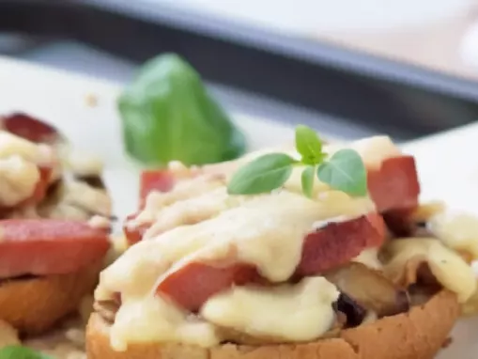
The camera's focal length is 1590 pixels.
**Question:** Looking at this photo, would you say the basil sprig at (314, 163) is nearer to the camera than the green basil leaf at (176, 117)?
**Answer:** Yep.

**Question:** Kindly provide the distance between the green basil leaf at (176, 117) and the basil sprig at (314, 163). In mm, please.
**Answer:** 124 mm.

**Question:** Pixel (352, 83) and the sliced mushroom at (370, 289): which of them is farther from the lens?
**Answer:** Pixel (352, 83).

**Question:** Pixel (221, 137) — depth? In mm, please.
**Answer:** 412 mm.

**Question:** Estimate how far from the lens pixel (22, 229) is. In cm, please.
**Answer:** 31.7 cm.

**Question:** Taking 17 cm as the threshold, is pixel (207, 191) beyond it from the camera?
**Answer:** Yep.

